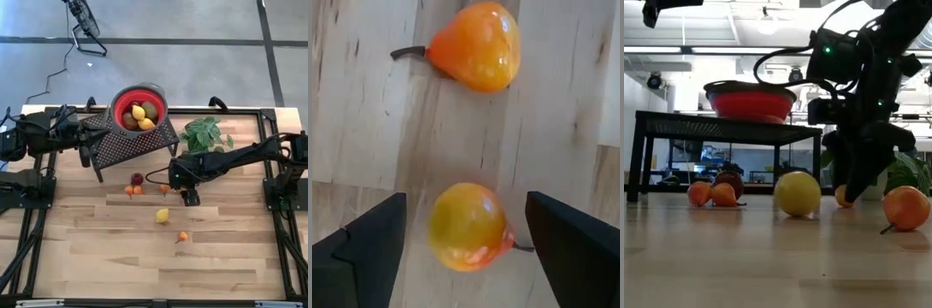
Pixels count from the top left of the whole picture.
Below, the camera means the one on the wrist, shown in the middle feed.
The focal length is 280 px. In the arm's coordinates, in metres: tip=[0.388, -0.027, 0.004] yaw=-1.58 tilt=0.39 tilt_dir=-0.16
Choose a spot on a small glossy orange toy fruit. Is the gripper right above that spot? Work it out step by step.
Small glossy orange toy fruit: pixel (467, 226)
Where the gripper would land: (471, 200)
Offset right in the image ≈ -0.003 m
Offset up in the image ≈ -0.008 m
Image right, in the arm's axes = (cos(yaw), sin(yaw)) = (cos(-1.58), sin(-1.58)) = (-0.009, -1.000)
Image up, in the arm's axes = (-sin(yaw), cos(yaw)) = (1.000, -0.009)
Move = offset right × image right + offset up × image up = -0.003 × (-0.009, -1.000) + (-0.008) × (1.000, -0.009) = (-0.008, 0.003) m
New position = tip + move = (0.388, -0.027) + (-0.008, 0.003) = (0.380, -0.024) m
Length of the move = √((-0.008)² + 0.003²) = 0.009 m
Lined up (within 0.02 m)? 0.009 < 0.02, so yes
